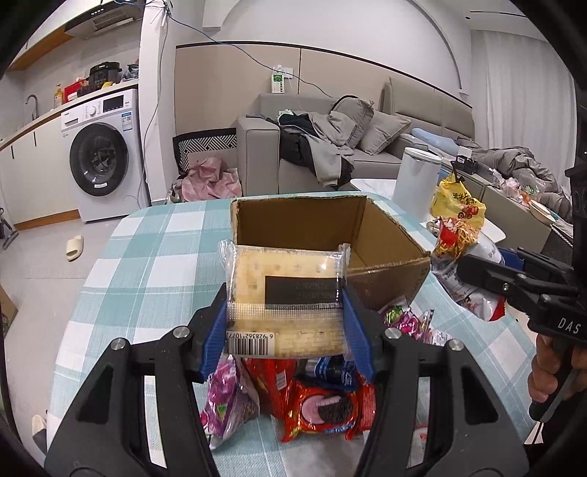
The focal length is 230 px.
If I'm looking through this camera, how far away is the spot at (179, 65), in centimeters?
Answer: 129 centimeters
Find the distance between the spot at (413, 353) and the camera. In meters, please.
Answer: 0.06 meters
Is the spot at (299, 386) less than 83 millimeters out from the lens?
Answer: no
